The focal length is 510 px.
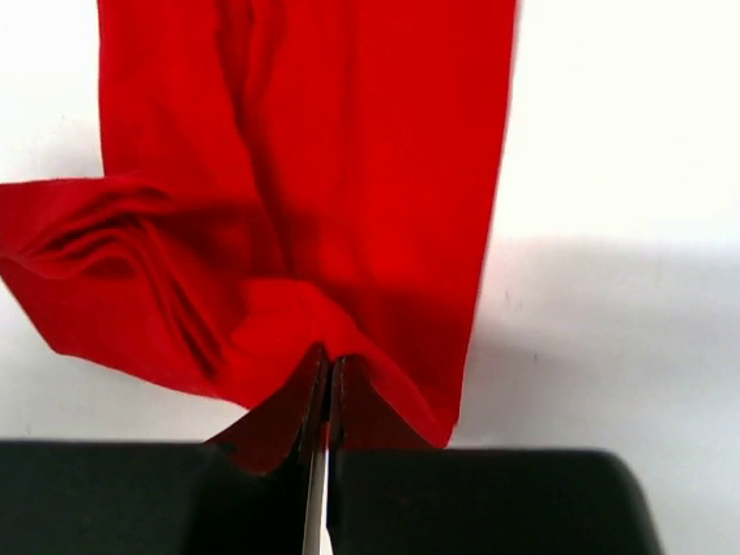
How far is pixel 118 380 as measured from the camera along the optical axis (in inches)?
12.20

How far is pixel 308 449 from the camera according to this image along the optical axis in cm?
7.3

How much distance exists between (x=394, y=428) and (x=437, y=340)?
0.15 metres

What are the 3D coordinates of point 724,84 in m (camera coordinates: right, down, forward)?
(0.126, -0.069, 0.186)

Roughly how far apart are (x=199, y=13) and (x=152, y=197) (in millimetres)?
107

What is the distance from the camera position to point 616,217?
0.20 meters

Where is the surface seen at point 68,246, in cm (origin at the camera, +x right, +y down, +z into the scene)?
(-12.4, -1.3, 20.7)

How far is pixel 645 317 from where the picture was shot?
0.20 meters

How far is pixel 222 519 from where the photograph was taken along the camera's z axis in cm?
3.8

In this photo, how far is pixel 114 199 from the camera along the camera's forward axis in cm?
19.9

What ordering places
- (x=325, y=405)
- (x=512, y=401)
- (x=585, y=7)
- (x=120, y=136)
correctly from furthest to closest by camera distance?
(x=120, y=136)
(x=512, y=401)
(x=585, y=7)
(x=325, y=405)

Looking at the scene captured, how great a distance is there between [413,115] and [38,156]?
0.775 ft

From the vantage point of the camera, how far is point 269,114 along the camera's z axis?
0.802 ft

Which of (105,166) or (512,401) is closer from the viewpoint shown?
(512,401)

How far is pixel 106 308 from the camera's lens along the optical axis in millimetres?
223

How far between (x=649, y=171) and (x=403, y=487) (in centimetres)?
20.3

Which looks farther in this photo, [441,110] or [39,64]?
[39,64]

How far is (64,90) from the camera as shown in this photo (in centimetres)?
29.2

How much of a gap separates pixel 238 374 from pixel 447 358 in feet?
0.30

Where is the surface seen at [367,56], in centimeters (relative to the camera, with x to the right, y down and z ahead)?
(-0.1, -9.5, 22.4)

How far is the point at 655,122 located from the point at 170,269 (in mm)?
193

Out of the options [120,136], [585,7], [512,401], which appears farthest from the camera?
[120,136]

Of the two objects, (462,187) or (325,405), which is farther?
(462,187)
